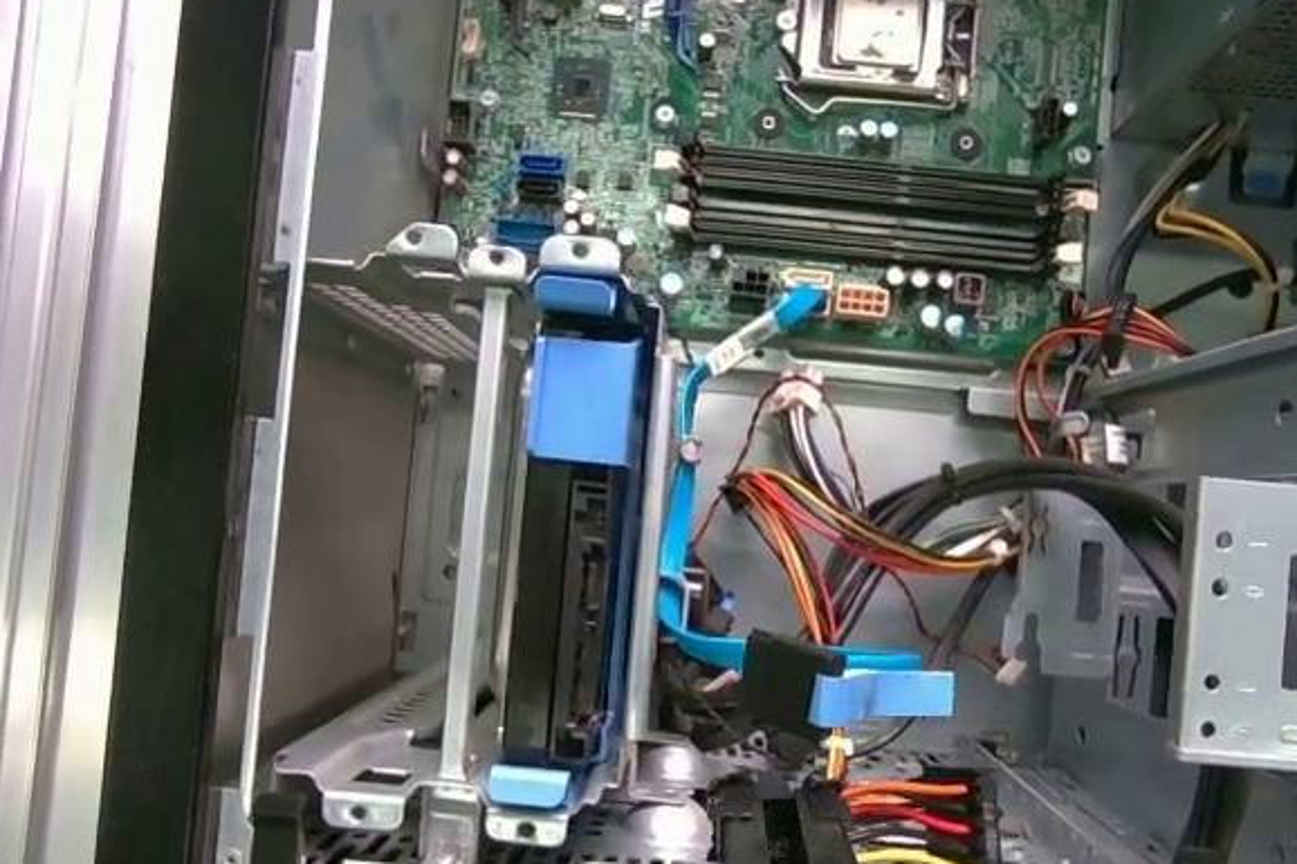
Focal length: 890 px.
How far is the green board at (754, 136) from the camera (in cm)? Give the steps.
Actual span: about 23.8 cm
Opposite edges: (472, 136), (1093, 136)
Span in pixels = 1093 - 472 = 621 px
Depth = focal length * actual span / span in pixels = 890 * 23.8 / 621 = 34.1 cm
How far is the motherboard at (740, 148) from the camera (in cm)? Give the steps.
Actual span: about 24.7 cm
Opposite edges: (440, 148), (1093, 148)
Span in pixels = 1093 - 440 = 653 px
Depth = focal length * actual span / span in pixels = 890 * 24.7 / 653 = 33.7 cm
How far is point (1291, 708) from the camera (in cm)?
18.8
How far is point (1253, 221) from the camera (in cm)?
34.6
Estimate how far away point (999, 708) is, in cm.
34.6
